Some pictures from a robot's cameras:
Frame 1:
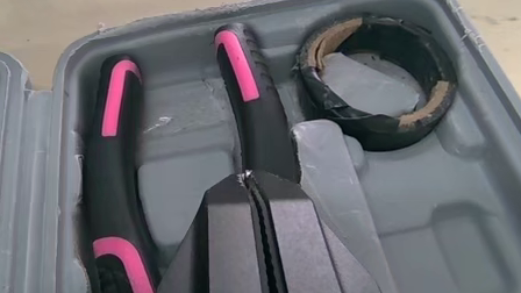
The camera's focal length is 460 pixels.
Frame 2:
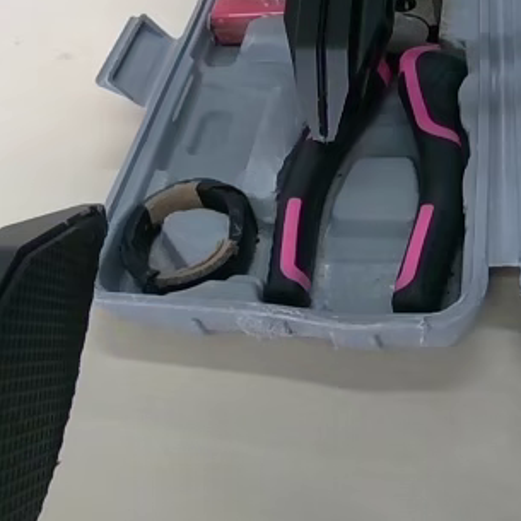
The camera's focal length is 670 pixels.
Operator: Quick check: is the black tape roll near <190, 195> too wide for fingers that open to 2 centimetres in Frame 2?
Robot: Yes
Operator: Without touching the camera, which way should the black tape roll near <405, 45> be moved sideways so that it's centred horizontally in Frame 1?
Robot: Left
